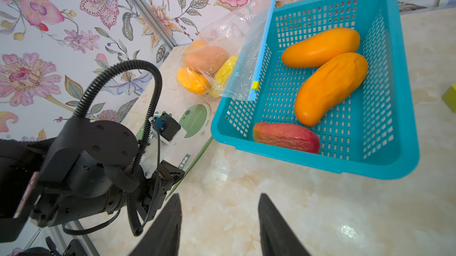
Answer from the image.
1. Where does the basket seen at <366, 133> sit laterally compared with the fingertips?
231 mm right.
2. With 300 mm more along my pointing direction, would I still be short of the mango seen at <291, 136>? Return a boolean.
False
3. Give the along-axis distance from the fingertip plane to the basket.
Around 165 mm.
4. what sideways move puts the gripper in line with the mango seen at <291, 136>?
119 mm right.
